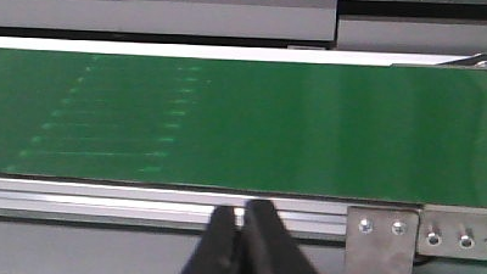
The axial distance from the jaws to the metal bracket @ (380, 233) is 154 millimetres.
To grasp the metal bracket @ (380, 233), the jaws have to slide right.
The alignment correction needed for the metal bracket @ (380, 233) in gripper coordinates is 66 millimetres to the right and 101 millimetres down.
